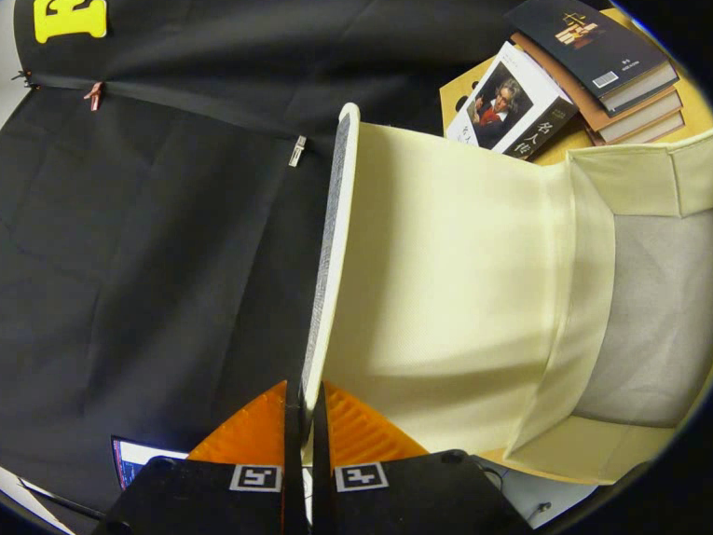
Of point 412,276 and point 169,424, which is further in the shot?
point 169,424

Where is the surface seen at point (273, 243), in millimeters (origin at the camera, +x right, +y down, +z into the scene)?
(-218, -72, 786)

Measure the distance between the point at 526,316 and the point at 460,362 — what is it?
0.224ft

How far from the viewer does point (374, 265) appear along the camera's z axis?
0.175m

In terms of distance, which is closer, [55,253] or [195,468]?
[195,468]

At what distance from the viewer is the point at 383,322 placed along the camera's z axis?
6.86 inches

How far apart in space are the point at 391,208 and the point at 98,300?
0.800 m

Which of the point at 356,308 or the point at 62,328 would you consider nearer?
the point at 356,308

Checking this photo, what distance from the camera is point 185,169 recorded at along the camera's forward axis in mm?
685

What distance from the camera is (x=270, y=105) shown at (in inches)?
28.00

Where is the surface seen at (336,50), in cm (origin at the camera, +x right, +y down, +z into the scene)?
(-1.9, -56.6, 53.0)

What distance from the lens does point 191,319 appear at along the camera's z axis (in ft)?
2.262

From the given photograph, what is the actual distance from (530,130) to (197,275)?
776mm

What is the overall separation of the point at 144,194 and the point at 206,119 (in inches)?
12.10

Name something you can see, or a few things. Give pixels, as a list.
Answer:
- storage box (644, 322)

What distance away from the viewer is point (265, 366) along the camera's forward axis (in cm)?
76.3

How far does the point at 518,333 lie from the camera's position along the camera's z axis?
20.2cm

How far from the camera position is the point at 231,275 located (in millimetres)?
737
